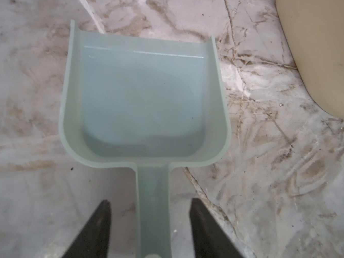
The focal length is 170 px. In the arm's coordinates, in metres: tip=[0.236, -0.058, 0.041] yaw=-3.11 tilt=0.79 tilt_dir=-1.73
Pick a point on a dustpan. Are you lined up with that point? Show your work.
Dustpan: at (144, 100)
Going straight down, the gripper lands at: (145, 208)
Error right in the picture ≈ 0.002 m
Error up in the picture ≈ 0.075 m
Picture right, in the arm's axes = (cos(yaw), sin(yaw)) = (cos(-3.11), sin(-3.11)) = (-1.000, -0.032)
Picture up, in the arm's axes = (-sin(yaw), cos(yaw)) = (0.032, -1.000)
Move = error right × picture right + error up × picture up = 0.002 × (-1.000, -0.032) + 0.075 × (0.032, -1.000) = (0.000, -0.075) m
Goal = tip + move = (0.236, -0.058) + (0.000, -0.075) = (0.236, -0.133) m
Distance to move = √(0.000² + (-0.075)²) = 0.075 m
Lined up (within 0.02 m)? 0.075 ≥ 0.02, so no
